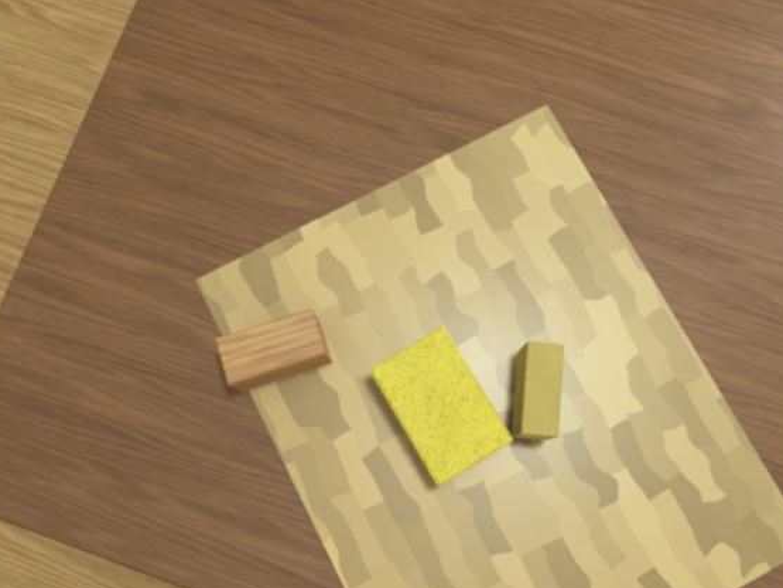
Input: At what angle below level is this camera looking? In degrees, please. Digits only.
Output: 77
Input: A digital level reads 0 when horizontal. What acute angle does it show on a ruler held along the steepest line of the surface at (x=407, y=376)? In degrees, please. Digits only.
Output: 0
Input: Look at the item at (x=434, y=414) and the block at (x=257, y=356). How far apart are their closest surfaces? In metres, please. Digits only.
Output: 0.032
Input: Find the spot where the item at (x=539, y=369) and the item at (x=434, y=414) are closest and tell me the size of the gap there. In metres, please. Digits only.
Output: 0.005
